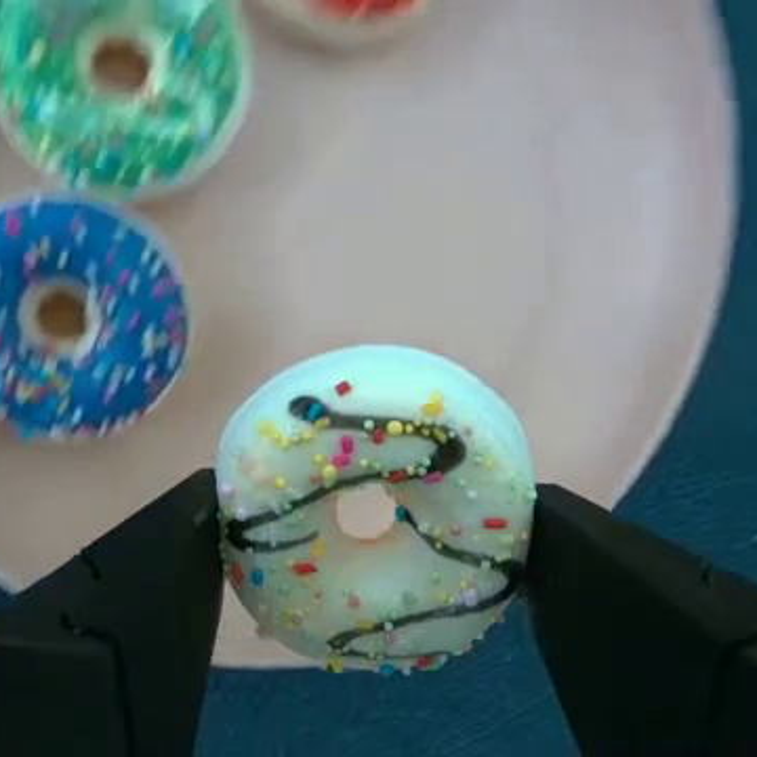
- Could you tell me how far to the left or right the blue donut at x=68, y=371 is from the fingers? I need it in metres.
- left: 0.058 metres
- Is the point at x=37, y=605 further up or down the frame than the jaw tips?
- down
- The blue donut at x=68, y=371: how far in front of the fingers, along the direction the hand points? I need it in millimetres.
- 28 millimetres
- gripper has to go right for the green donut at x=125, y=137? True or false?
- false
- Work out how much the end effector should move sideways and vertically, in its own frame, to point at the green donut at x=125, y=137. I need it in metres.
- left: 0.045 metres and up: 0.056 metres
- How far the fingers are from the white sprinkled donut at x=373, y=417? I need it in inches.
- 1.2 inches
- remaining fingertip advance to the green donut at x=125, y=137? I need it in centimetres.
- 3.5 centimetres
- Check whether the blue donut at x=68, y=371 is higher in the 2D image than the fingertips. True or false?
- true
